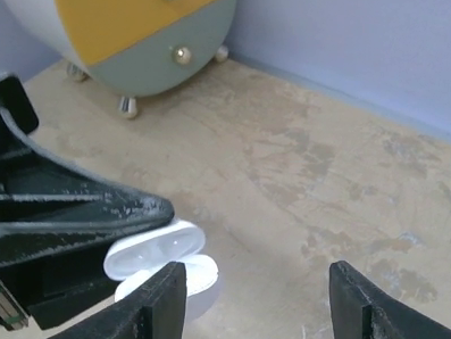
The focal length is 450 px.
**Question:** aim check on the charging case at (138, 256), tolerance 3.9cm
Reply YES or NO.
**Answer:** NO.

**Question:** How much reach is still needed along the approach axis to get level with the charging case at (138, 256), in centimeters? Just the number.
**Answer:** 3.2

